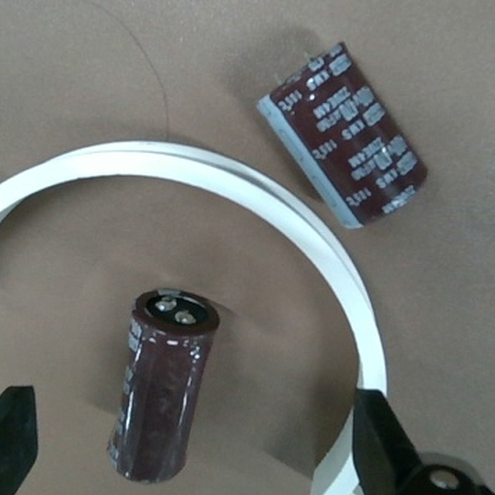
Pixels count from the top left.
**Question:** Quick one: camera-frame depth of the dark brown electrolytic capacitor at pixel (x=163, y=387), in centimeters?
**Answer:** It's about 17.5 centimeters away.

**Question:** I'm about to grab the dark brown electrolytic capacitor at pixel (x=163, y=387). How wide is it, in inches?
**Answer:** Somewhere near 1.0 inches.

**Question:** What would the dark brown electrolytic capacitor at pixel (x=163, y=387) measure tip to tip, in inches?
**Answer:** 2.6 inches.

